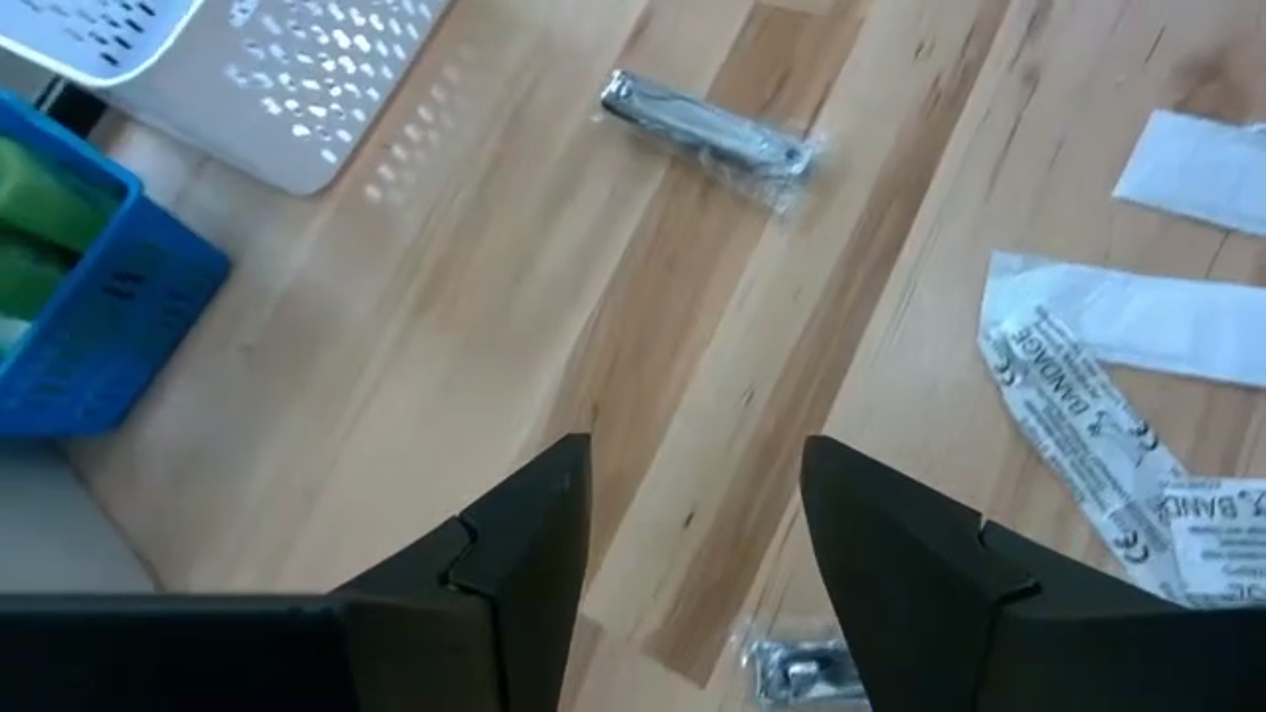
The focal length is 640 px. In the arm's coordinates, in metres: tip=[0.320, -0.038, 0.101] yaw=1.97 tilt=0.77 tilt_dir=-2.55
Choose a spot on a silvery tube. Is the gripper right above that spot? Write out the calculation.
Silvery tube: at (711, 131)
Where the gripper would land: (727, 544)
Gap right in the image ≈ 0.002 m
Gap up in the image ≈ 0.137 m
Image right, in the arm's axes = (cos(yaw), sin(yaw)) = (cos(1.97), sin(1.97)) = (-0.389, 0.921)
Image up, in the arm's axes = (-sin(yaw), cos(yaw)) = (-0.921, -0.389)
Move = gap right * image right + gap up * image up = 0.002 * (-0.389, 0.921) + 0.137 * (-0.921, -0.389) = (-0.127, -0.051) m
Goal = tip + move = (0.320, -0.038) + (-0.127, -0.051) = (0.193, -0.089) m
Distance to move = sqrt((-0.127)^2 + (-0.051)^2) = 0.137 m
Lined up (within 0.02 m)? 0.137 >= 0.02, so no
